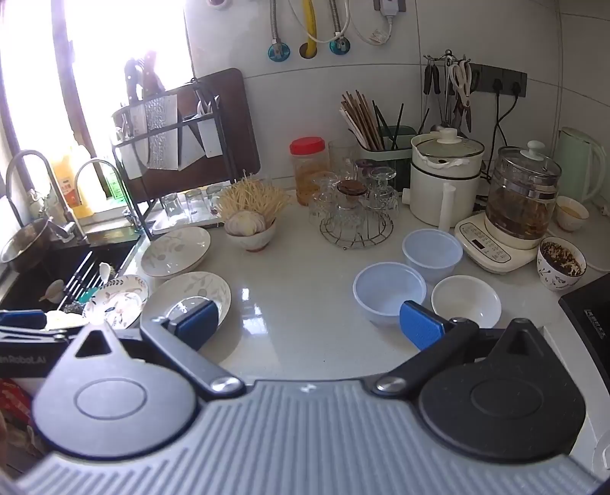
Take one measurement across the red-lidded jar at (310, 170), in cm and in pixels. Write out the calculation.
True size ≈ 9.0 cm
Endpoints: (294, 173), (329, 167)
Size in pixels = √((329 − 294)² + (173 − 167)²) = 36 px
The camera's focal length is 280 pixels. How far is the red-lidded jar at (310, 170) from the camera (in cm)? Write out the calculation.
Distance from the camera = focal length × true size / size in pixels = 280 × 9.0 / 36 = 70.0 cm
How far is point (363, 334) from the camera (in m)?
0.412
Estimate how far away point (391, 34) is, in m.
0.576
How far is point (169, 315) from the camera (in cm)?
46.8
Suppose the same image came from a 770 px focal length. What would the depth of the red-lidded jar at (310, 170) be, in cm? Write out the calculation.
Distance from the camera = focal length × true size / size in pixels = 770 × 9.0 / 36 = 192.5 cm
